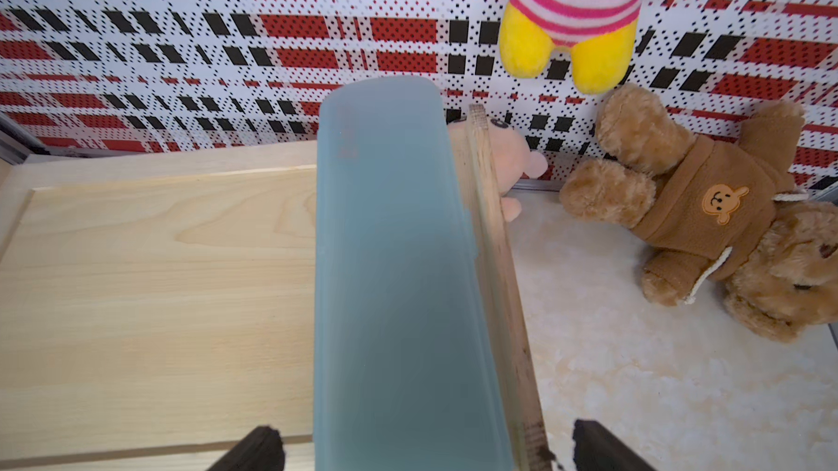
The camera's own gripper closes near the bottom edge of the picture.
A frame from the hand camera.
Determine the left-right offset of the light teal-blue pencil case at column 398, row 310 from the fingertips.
For the light teal-blue pencil case at column 398, row 310: 1.2 cm to the left.

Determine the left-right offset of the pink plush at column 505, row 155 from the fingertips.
For the pink plush at column 505, row 155: 9.4 cm to the right.

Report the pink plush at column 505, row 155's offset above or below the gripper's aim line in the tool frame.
For the arm to point straight at the pink plush at column 505, row 155, its up/down shift in the gripper's frame is 3.6 cm up.

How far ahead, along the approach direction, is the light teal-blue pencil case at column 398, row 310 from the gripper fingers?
6.3 cm or so.

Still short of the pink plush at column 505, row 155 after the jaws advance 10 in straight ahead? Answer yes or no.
Yes.

